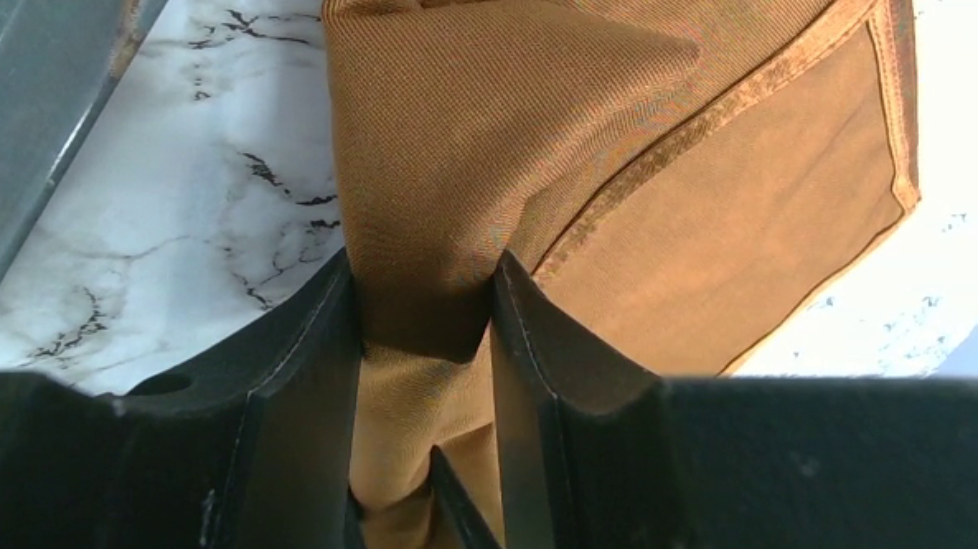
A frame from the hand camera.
**Question:** How much left-right adjustment before the fingers are lined up with the soft rust-brown cloth napkin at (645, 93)?
a: left 0.05 metres
b: right 0.05 metres
**Answer:** b

